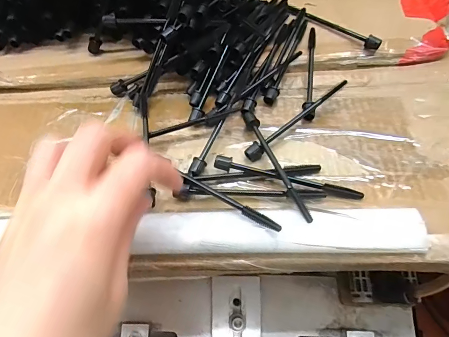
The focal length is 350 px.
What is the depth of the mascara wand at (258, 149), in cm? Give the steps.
Opposite edges: (250, 161), (345, 79)
True size ≈ 9.6 cm
Apparent size = √((345 − 250)² + (161 − 79)²) = 125 px
Depth = focal length × true size ÷ apparent size = 350 × 9.6 ÷ 125 = 26.9 cm
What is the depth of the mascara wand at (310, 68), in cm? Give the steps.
Opposite edges: (311, 27), (310, 121)
True size ≈ 8.0 cm
Apparent size = √((311 − 310)² + (121 − 27)²) = 94 px
Depth = focal length × true size ÷ apparent size = 350 × 8.0 ÷ 94 = 29.8 cm
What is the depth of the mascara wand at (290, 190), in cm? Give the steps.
Opposite edges: (243, 110), (312, 222)
True size ≈ 9.0 cm
Apparent size = √((312 − 243)² + (222 − 110)²) = 132 px
Depth = focal length × true size ÷ apparent size = 350 × 9.0 ÷ 132 = 23.9 cm
